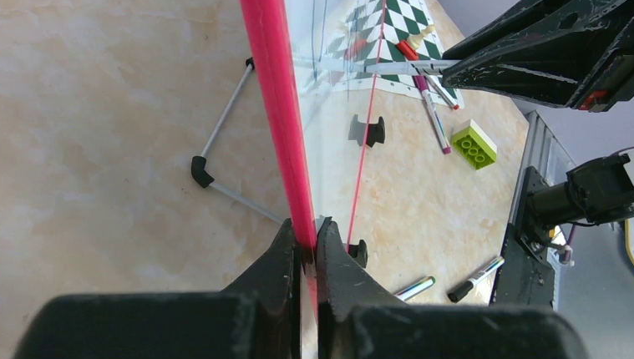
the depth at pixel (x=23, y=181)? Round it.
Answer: Its depth is about 21 cm.
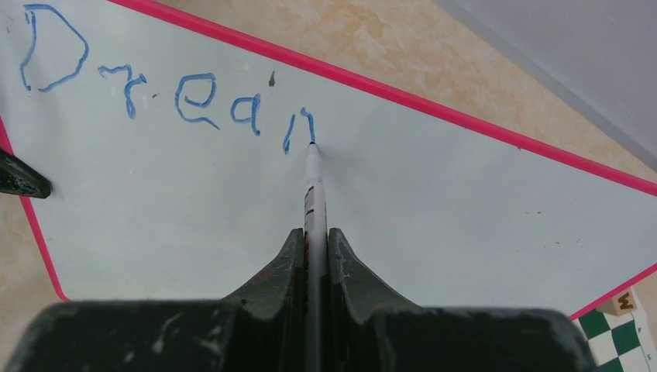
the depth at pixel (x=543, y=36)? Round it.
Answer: Its depth is about 43 cm.
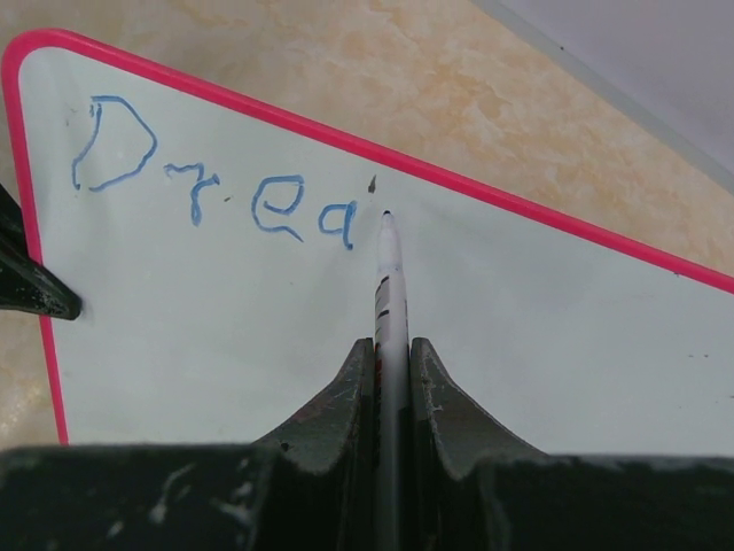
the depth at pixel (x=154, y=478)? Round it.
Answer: Its depth is about 3 cm.
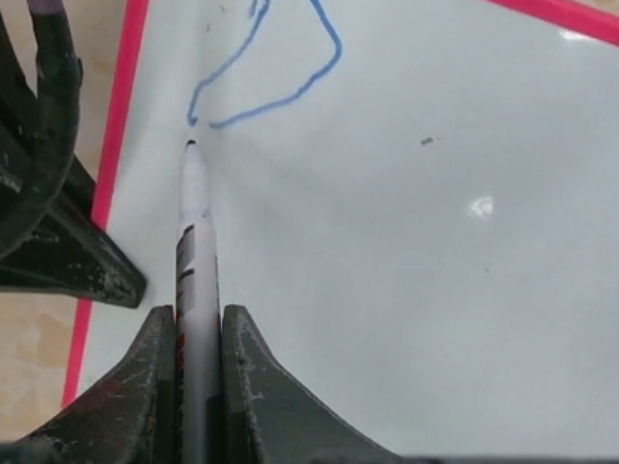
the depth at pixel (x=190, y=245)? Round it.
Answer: Its depth is about 15 cm.
